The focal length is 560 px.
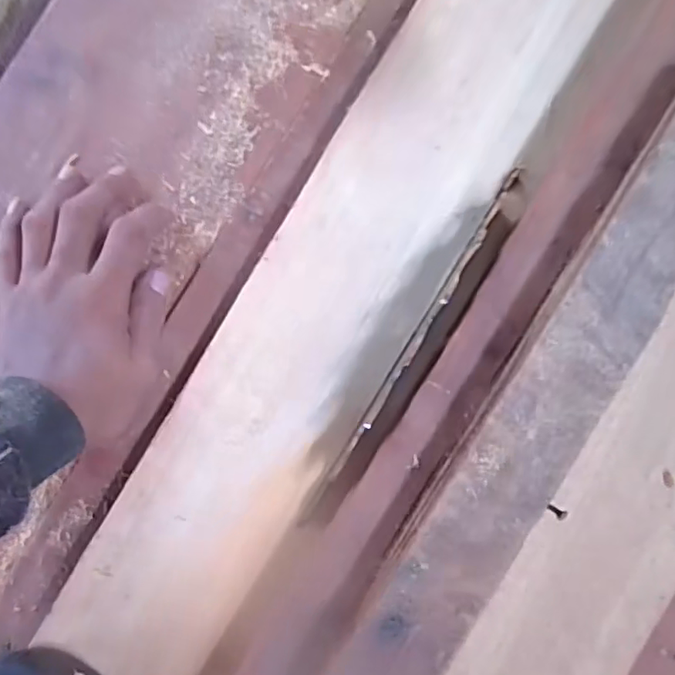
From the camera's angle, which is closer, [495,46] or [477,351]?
[477,351]

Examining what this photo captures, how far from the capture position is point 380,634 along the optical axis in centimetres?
24.2

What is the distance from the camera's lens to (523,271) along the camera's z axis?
1.030 ft

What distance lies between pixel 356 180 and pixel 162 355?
15.3cm

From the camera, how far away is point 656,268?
0.289m

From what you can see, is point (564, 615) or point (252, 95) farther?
point (252, 95)

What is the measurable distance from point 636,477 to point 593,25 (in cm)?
26.5

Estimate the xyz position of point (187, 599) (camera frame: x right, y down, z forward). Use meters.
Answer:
(-0.086, 0.151, 0.293)

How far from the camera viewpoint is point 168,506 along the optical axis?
30.3 centimetres

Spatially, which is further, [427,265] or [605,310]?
[427,265]

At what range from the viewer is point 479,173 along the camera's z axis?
1.166 ft

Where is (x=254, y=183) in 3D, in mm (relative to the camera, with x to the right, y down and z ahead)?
(-53, -88, 372)

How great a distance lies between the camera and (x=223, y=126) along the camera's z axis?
381 mm

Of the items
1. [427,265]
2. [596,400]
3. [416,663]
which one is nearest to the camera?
[416,663]

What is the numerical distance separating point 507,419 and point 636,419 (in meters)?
0.112

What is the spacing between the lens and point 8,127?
0.372 metres

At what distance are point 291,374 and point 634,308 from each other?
0.576 feet

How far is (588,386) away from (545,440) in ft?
0.108

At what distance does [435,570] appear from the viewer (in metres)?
0.246

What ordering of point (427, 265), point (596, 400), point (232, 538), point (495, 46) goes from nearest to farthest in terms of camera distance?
1. point (596, 400)
2. point (232, 538)
3. point (427, 265)
4. point (495, 46)

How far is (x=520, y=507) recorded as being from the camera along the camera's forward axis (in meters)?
0.257

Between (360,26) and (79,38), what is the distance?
174 millimetres

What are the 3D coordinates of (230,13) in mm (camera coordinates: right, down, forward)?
(-69, -192, 396)
